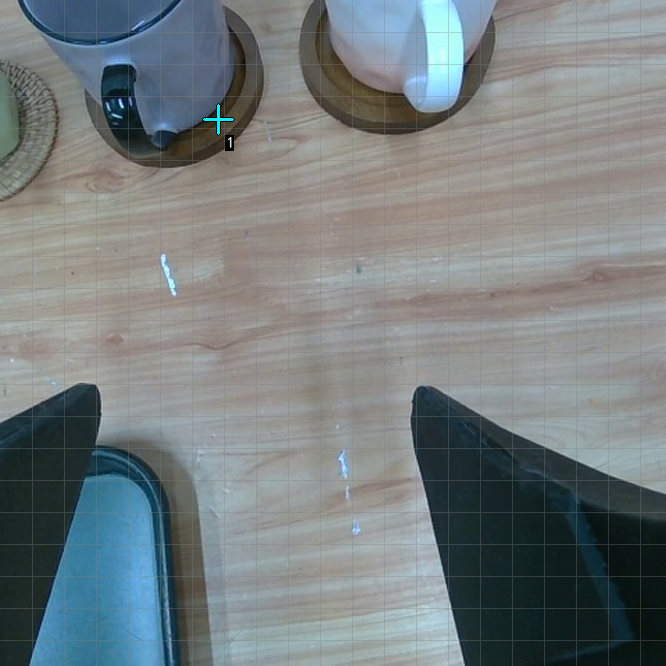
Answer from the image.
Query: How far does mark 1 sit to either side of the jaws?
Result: 3 centimeters to the left
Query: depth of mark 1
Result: 31 centimeters
